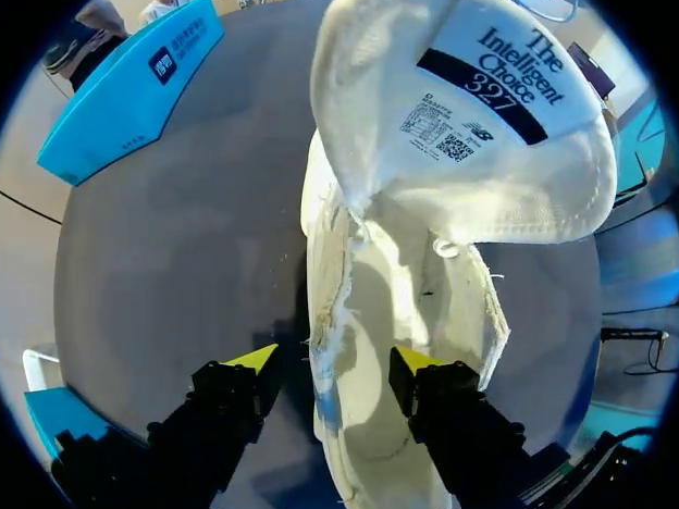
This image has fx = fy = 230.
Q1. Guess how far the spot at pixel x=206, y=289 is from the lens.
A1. 17.3 centimetres

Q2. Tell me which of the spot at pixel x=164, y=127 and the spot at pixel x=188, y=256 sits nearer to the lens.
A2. The spot at pixel x=188, y=256

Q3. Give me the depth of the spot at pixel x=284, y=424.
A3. 14.9 centimetres

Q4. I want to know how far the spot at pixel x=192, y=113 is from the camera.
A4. 22.0 centimetres

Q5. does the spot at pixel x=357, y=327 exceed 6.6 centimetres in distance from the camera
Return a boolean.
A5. True

